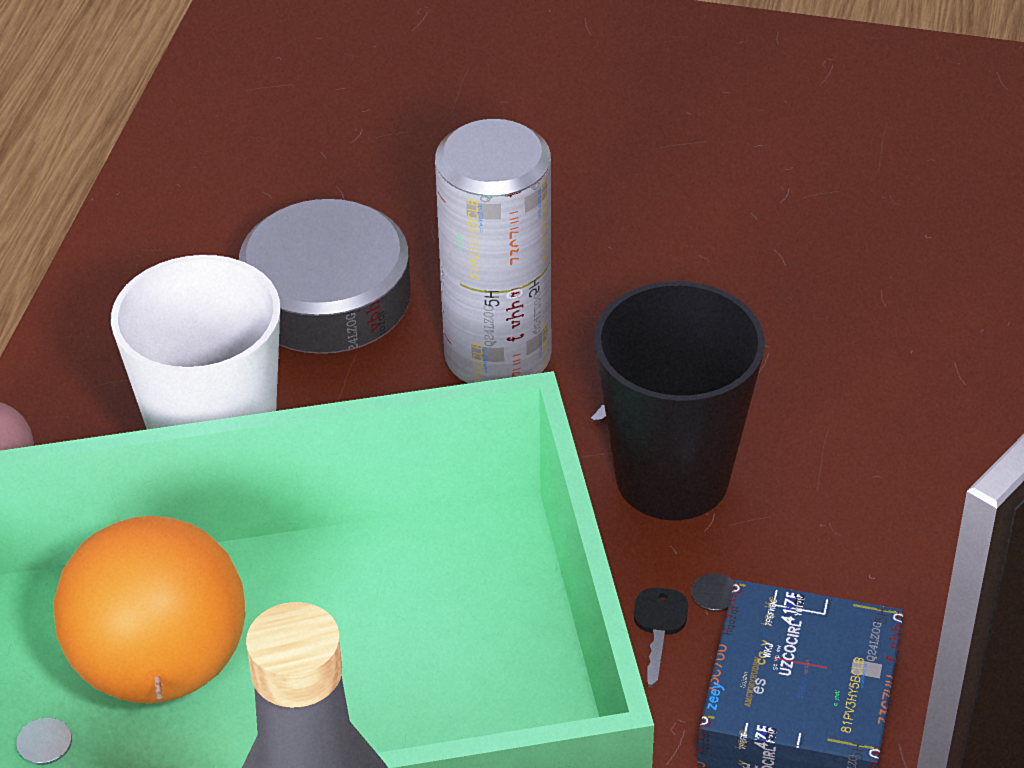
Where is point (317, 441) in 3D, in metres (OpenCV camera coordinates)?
(-0.087, 0.026, 1.075)

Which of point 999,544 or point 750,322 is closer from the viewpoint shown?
point 999,544

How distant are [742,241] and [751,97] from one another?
0.393 feet

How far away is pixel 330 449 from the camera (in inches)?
42.54

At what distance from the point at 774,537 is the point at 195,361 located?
0.28 meters

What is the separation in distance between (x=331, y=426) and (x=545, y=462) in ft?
0.33

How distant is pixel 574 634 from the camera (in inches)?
42.10

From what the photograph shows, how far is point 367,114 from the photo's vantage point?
1332mm

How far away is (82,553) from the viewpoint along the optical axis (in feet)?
3.32

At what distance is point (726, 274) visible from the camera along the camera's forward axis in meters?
1.24

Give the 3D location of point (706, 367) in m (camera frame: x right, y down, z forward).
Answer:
(0.091, -0.008, 1.121)

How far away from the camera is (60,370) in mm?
1194

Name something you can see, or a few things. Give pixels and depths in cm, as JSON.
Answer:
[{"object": "coin", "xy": [43, 741], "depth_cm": 103.0}, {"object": "box", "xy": [799, 681], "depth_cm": 101.9}]

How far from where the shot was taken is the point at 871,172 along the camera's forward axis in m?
1.29

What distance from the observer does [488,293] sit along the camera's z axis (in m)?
1.13

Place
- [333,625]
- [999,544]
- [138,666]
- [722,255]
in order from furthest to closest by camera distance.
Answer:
[722,255]
[138,666]
[333,625]
[999,544]

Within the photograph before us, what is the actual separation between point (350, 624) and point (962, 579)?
1.791ft

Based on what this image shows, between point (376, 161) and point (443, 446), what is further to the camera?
point (376, 161)
